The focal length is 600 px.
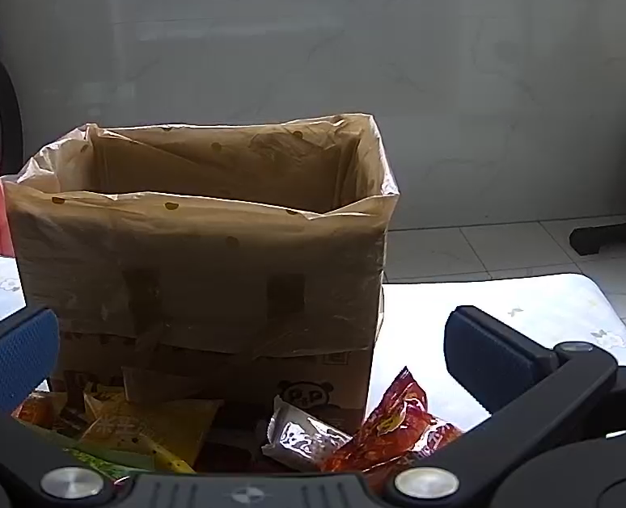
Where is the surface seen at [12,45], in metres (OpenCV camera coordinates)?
(-0.864, -0.585, 1.511)

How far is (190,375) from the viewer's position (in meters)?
0.49

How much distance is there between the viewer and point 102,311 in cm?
47.3

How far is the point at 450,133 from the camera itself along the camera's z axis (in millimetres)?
1807

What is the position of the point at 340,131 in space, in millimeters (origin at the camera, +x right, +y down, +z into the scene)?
(28, -121, 589)

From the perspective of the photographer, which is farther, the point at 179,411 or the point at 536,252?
the point at 536,252

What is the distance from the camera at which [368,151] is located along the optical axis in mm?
530

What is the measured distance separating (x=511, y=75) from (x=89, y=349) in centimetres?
160.2

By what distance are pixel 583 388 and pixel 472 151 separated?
6.089 ft

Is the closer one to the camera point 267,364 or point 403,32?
point 267,364

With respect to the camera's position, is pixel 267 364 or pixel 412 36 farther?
pixel 412 36

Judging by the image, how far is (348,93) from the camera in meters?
1.71

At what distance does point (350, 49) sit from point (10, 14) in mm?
993

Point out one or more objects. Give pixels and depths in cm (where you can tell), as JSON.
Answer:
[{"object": "grey marble-veined wall", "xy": [414, 50], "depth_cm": 166.1}, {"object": "bag-lined cardboard box", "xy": [204, 242], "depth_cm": 42.9}, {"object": "table", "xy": [519, 316]}]

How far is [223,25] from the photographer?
1564 mm

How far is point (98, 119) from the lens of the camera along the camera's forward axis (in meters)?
1.66

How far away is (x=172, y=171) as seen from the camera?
1.970 ft

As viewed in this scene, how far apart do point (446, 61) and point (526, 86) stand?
288 mm
